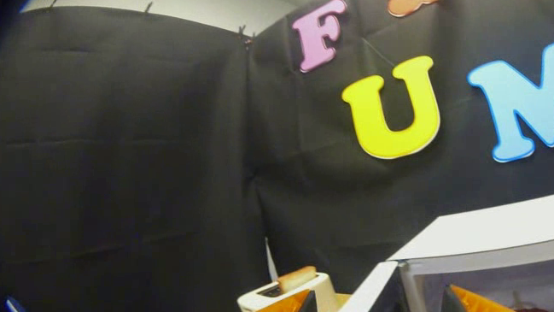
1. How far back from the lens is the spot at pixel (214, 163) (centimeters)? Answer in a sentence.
From the viewpoint of this photo, the spot at pixel (214, 163) is 106.3 cm away.
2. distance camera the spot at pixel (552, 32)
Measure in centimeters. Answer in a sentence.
The spot at pixel (552, 32) appears at a camera distance of 39.6 cm.
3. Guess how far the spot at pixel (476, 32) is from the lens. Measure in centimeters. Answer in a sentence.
The depth of the spot at pixel (476, 32) is 58.3 cm.
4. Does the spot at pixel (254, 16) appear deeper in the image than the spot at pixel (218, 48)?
Yes.
